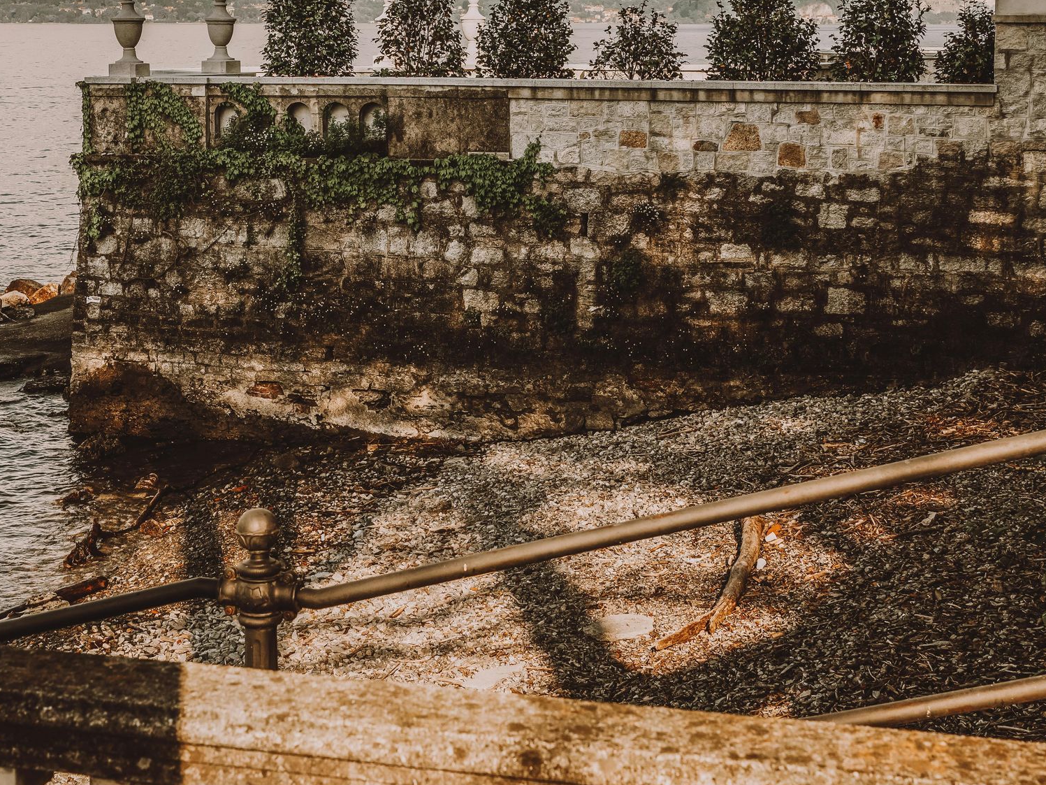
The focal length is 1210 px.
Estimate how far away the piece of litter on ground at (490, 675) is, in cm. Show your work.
Edges: (462, 685), (525, 670)
Actual size: about 36.4 cm
Size in the image = sqrt((525 - 462)^2 + (685 - 670)^2) = 65 px
Depth = focal length * actual size / size in the image = 1210 * 36.4 / 65 = 677.6 cm
